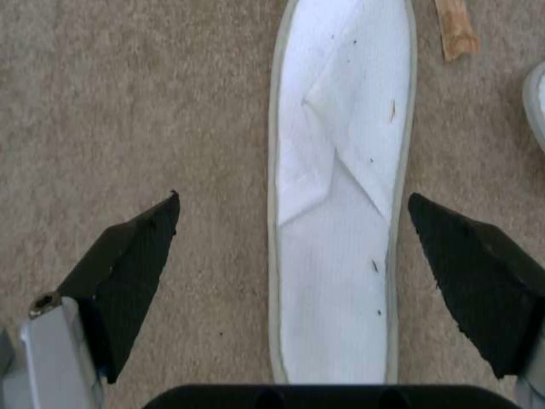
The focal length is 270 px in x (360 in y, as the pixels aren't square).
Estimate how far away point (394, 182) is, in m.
0.192
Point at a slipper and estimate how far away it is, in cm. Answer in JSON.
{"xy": [340, 188], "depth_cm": 17.6}
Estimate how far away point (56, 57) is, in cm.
20.5
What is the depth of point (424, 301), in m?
0.189
